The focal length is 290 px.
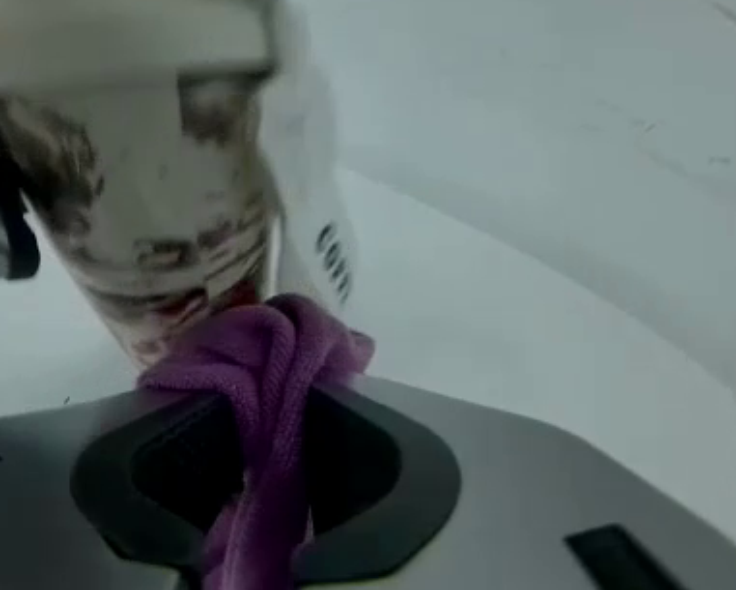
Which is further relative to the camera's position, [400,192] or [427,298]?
[400,192]

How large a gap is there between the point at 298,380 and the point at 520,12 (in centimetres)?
36.5

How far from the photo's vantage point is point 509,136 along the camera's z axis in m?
0.289

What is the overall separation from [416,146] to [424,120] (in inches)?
1.33

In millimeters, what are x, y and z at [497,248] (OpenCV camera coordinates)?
(153, -49, 345)

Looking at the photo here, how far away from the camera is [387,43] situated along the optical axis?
0.279 meters

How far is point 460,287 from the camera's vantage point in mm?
294

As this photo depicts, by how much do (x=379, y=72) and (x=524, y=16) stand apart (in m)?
0.181

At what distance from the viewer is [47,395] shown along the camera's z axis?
17.2 centimetres

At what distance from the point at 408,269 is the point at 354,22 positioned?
1.047ft

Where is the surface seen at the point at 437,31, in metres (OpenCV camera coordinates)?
(0.098, -0.280, 0.249)

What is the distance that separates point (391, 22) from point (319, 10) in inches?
4.51

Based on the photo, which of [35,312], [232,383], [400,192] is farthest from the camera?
[400,192]

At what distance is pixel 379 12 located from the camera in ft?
0.839

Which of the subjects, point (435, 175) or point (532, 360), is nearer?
point (532, 360)

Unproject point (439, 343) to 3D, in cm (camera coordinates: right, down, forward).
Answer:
(6.0, 4.1, 26.0)

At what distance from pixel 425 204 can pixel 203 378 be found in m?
0.358

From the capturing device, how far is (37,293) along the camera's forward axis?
0.203 meters

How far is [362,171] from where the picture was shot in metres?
0.405

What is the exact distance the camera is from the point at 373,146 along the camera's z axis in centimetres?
37.2

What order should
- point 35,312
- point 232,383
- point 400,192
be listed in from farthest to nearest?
point 400,192 → point 35,312 → point 232,383

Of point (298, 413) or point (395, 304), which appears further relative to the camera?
point (395, 304)

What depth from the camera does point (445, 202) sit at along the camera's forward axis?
1.215ft
